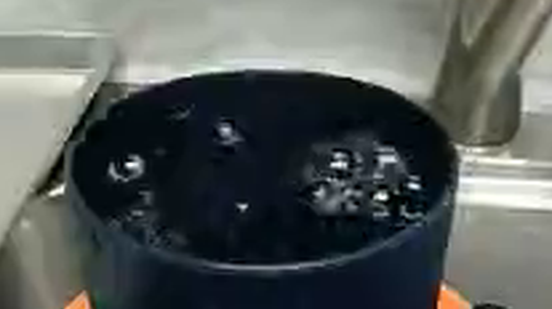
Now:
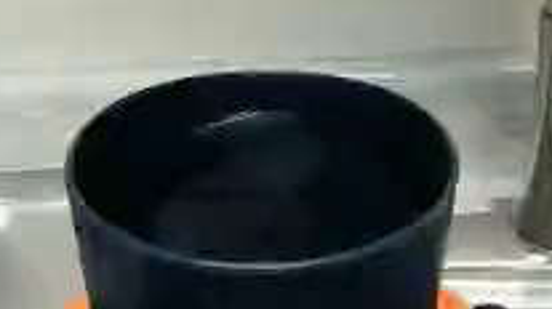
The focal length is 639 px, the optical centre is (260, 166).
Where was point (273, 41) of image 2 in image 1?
out of view
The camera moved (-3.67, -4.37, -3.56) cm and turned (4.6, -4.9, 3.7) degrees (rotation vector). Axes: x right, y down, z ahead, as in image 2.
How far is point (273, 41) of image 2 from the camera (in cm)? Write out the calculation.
Same point in image 1: out of view, so can't triangulate
Depth ≈ 47.9 cm
